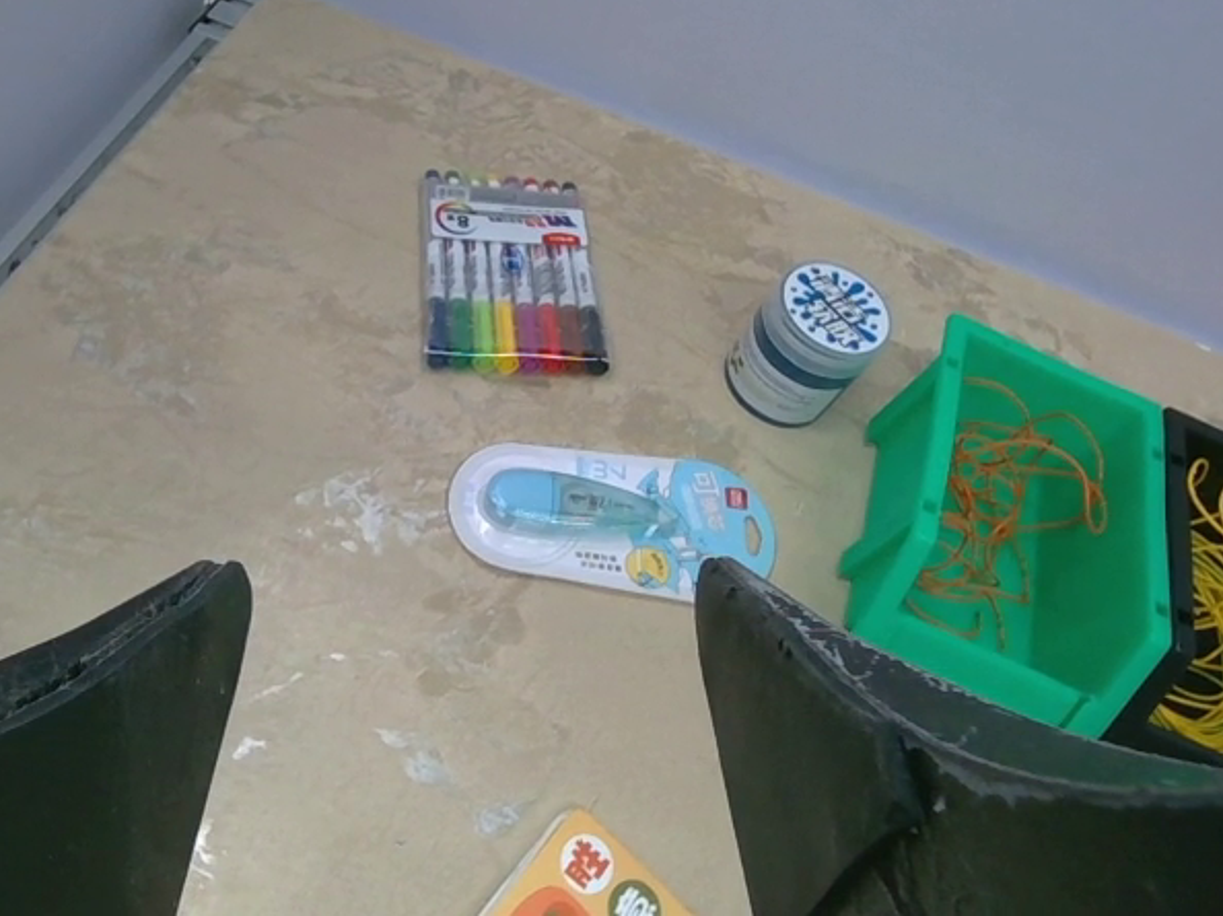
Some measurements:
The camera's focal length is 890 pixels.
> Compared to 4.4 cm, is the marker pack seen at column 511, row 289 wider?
yes
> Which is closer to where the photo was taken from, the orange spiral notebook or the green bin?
the orange spiral notebook
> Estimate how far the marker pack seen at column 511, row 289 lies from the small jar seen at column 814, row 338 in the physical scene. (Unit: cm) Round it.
17 cm
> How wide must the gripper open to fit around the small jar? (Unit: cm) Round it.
6 cm
